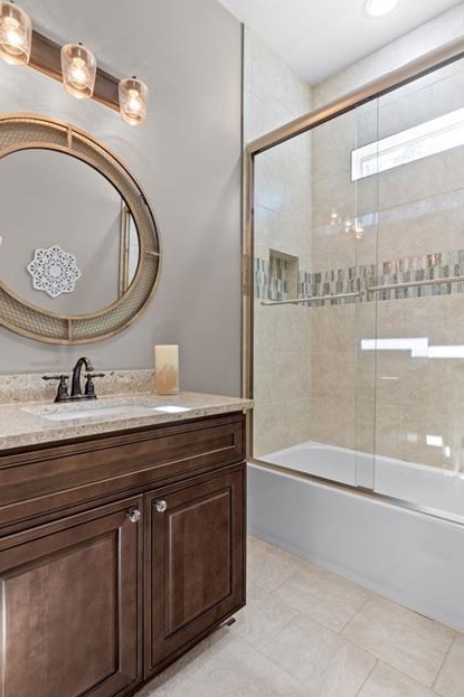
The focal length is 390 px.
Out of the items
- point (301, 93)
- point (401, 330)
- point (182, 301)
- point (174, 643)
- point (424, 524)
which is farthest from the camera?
point (301, 93)

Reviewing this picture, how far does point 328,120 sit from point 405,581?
7.44 ft

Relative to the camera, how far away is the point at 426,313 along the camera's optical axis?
7.51ft

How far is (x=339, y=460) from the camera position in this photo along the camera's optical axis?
245 centimetres

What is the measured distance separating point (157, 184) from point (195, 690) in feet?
6.32

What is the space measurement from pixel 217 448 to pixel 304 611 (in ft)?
2.75

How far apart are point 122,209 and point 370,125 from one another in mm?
1478

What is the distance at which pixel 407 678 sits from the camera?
4.17ft

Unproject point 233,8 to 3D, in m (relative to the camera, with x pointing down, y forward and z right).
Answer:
(-1.97, 2.19, 0.01)

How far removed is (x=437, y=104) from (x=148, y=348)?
6.72 feet

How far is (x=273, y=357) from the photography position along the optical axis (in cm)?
254

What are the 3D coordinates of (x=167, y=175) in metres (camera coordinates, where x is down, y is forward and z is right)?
(-0.85, 1.88, -0.32)

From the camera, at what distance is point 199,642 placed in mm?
1326

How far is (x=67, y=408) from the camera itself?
133cm

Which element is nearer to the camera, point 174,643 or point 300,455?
point 174,643

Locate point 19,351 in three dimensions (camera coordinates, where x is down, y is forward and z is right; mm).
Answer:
(9, 1386, -747)

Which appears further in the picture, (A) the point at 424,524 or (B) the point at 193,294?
(B) the point at 193,294

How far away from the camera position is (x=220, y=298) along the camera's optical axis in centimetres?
218

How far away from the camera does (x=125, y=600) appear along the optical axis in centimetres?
107

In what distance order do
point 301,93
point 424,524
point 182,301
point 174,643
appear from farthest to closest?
point 301,93
point 182,301
point 424,524
point 174,643

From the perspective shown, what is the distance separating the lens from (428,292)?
2285 mm

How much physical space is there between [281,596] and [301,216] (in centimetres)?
221

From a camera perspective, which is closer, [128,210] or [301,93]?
[128,210]
